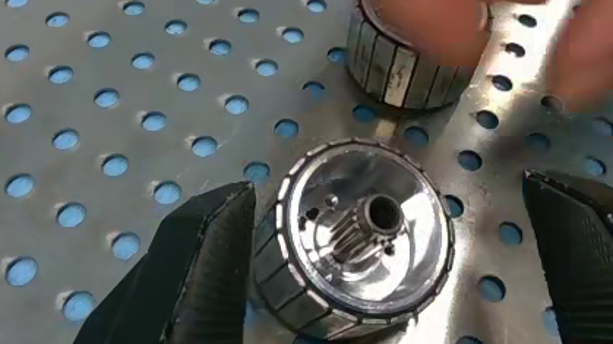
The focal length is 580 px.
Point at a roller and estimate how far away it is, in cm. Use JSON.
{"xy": [357, 242], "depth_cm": 11.0}
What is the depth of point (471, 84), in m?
0.18
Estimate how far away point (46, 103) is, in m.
0.17
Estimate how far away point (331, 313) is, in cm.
10.6
